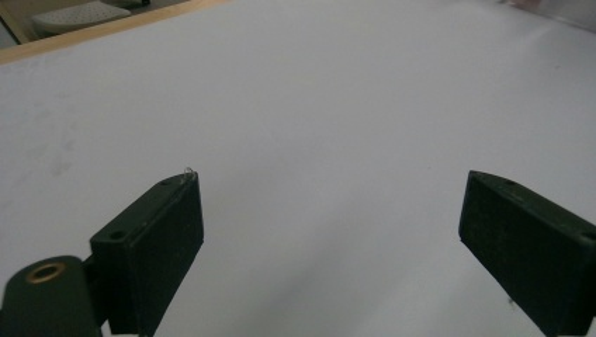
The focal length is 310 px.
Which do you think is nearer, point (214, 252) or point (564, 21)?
point (214, 252)

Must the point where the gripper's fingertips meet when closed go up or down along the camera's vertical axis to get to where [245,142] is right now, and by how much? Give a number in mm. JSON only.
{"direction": "up", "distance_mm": 26}

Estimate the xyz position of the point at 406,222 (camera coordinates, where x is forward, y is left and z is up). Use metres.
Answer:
(0.178, -0.063, -0.032)

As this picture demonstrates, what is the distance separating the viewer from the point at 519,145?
21.9 cm

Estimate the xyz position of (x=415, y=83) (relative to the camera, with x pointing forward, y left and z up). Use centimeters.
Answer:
(26.9, -10.3, 7.5)

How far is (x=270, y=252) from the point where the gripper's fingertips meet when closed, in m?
0.07

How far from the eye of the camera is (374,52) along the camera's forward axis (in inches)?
12.00

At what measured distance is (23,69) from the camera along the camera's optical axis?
28.9cm

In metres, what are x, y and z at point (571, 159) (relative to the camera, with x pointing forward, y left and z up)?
(0.209, -0.189, 0.006)

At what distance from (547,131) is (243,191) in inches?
9.03

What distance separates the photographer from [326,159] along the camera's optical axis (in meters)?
0.21

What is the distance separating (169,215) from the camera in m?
0.08

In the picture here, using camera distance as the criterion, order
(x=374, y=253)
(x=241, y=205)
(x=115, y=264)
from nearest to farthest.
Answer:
(x=115, y=264) → (x=374, y=253) → (x=241, y=205)

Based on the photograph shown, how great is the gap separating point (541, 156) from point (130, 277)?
25.5cm

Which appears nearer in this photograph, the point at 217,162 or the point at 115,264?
the point at 115,264

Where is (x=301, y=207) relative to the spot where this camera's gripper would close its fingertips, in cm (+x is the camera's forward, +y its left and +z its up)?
(7.2, 0.8, -1.6)

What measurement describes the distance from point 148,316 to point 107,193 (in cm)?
15.4

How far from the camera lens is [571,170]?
20.3 cm

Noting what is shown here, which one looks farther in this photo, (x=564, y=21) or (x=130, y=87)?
(x=564, y=21)

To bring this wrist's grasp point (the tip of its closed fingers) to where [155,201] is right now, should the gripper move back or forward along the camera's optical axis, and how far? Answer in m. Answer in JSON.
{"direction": "back", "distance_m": 0.036}

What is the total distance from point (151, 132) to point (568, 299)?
24.3 centimetres

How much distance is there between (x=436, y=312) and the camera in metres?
0.15

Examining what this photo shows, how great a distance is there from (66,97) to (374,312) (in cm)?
29.3

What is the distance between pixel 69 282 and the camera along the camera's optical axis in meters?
0.06

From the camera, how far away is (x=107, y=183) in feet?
0.65

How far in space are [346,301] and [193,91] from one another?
209 millimetres

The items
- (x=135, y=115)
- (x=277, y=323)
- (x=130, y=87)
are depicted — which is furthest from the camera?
(x=130, y=87)
